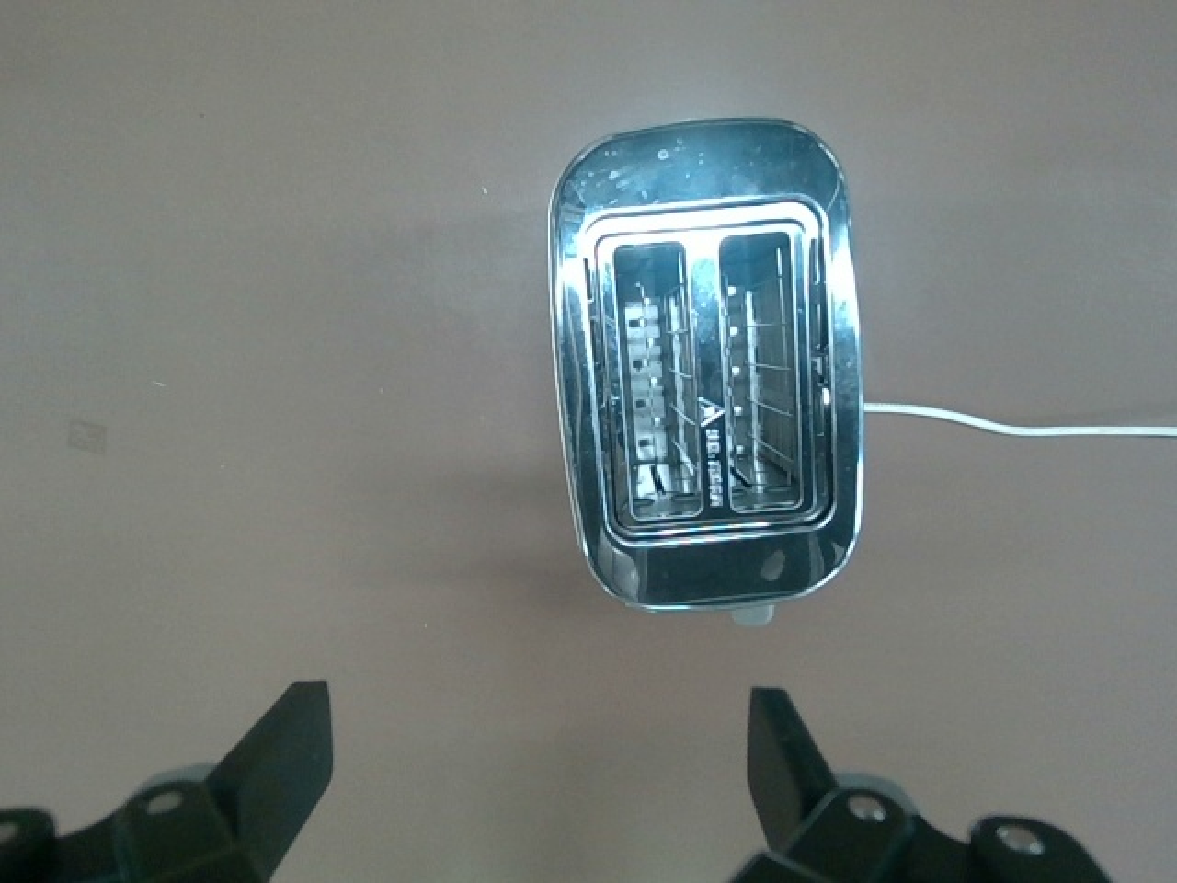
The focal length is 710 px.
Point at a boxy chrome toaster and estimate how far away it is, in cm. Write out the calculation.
Pixel: (705, 308)
Opposite edges: (691, 124), (725, 608)
Apparent size = sqrt((725 - 691)^2 + (608 - 124)^2) = 485 px
Physical size: about 24.7 cm
Distance = focal length * physical size / apparent size = 710 * 24.7 / 485 = 36.2 cm
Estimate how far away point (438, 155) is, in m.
0.521
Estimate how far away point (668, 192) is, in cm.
34.7
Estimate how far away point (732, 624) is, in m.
0.571
